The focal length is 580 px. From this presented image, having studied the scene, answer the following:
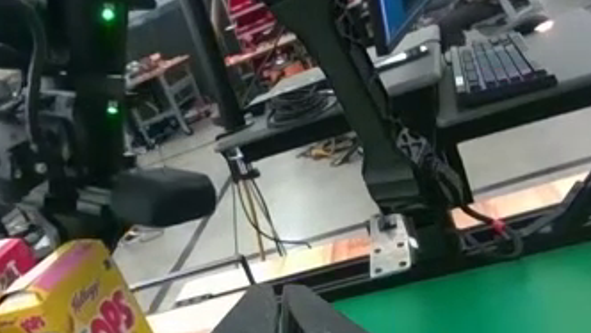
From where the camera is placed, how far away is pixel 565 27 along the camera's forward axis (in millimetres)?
1379

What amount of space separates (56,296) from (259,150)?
0.889 m

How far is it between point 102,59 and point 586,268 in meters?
0.518

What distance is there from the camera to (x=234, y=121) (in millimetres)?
1231

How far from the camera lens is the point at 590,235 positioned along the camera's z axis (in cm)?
66.1

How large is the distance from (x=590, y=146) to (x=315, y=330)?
325.8 centimetres

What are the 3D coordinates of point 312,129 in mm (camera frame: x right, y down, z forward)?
(28, -70, 1134)

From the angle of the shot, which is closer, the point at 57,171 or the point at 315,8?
the point at 57,171

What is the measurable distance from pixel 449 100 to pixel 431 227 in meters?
0.502

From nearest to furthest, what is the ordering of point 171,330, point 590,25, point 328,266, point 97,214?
point 97,214 < point 171,330 < point 328,266 < point 590,25

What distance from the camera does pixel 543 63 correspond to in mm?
1162

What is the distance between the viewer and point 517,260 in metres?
0.671

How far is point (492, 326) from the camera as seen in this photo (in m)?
0.576

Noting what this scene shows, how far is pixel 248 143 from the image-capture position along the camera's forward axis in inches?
46.71

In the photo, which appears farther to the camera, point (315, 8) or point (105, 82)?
point (315, 8)

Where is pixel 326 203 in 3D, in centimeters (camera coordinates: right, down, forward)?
(17.3, 22.7, 348.8)

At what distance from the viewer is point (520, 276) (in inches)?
25.14

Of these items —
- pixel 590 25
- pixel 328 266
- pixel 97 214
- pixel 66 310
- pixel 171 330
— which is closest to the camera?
pixel 66 310

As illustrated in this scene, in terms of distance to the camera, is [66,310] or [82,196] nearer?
[66,310]

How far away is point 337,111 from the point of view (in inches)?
43.71

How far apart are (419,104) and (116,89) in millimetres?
798

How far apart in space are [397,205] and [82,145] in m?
0.409

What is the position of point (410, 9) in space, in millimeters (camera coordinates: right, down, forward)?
(203, -283, 1103)
